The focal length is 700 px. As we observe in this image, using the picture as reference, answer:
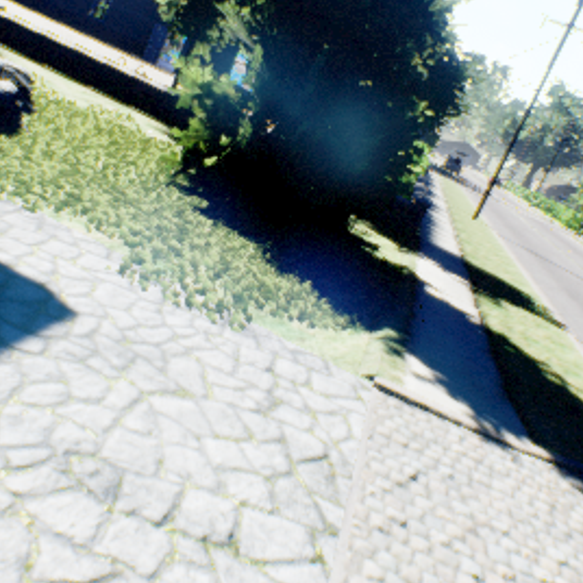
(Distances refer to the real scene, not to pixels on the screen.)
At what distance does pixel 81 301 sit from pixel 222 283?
6.90 ft

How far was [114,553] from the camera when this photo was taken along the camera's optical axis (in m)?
3.54

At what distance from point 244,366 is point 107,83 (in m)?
14.3

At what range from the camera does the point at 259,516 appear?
4.34m

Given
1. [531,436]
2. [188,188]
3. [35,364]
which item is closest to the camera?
[35,364]

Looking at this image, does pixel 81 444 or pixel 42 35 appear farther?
pixel 42 35

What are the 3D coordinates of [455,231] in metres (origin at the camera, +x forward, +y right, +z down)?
(22.62, 5.28, -2.04)

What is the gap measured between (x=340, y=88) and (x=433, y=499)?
7435mm

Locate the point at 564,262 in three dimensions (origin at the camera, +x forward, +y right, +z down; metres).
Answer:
(31.00, 11.89, -1.46)

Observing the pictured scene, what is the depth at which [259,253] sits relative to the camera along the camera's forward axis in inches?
378

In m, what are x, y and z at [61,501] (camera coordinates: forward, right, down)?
(3.69, -1.17, 1.03)

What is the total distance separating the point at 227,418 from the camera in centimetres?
521

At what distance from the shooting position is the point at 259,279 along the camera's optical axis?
27.7ft

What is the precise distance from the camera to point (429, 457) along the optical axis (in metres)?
6.09

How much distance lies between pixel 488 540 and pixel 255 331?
2819 millimetres

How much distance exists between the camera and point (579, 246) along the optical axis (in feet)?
160

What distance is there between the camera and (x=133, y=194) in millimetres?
9541

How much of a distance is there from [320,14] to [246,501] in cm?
862

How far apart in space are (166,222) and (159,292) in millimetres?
2301

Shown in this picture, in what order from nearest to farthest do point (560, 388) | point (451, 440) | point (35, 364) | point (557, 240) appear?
point (35, 364), point (451, 440), point (560, 388), point (557, 240)

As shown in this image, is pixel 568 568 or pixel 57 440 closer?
pixel 57 440

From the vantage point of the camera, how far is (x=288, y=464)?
502 cm
